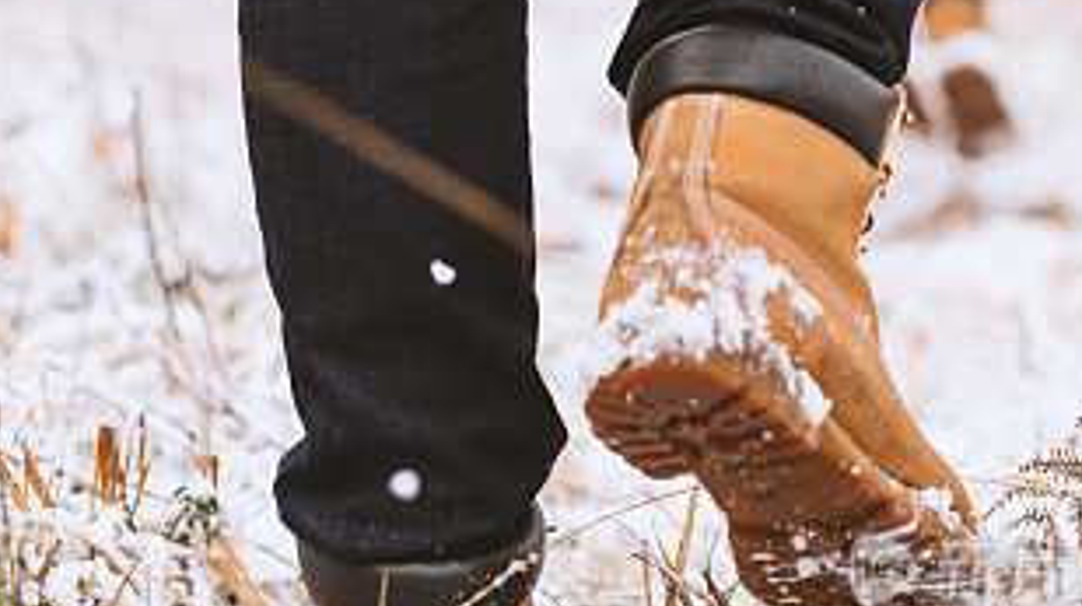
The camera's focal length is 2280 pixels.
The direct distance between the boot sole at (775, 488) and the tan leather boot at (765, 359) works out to 7.7 centimetres.
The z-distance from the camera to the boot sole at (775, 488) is 100.6 centimetres.
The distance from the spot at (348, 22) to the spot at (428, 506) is 22.4 centimetres.
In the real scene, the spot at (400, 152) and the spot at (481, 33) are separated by 7.5 centimetres, point to point.
